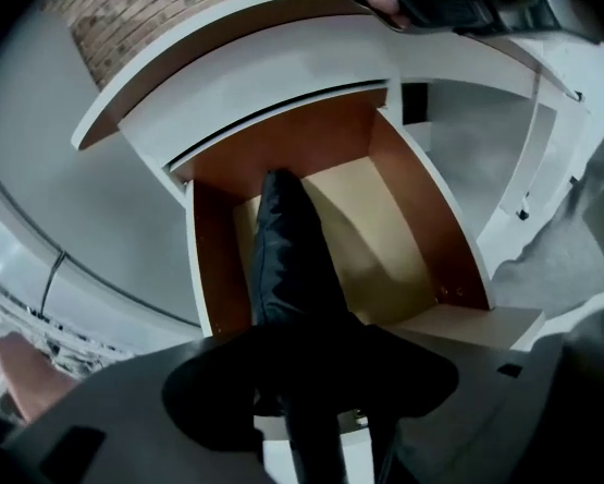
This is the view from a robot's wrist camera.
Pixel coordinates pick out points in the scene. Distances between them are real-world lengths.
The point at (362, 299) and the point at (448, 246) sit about 5.0 inches from each other.
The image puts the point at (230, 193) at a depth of 9.8 inches.
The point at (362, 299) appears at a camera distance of 8.3 inches.
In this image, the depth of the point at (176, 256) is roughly 20.0 inches.
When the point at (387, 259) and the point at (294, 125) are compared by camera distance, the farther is the point at (387, 259).
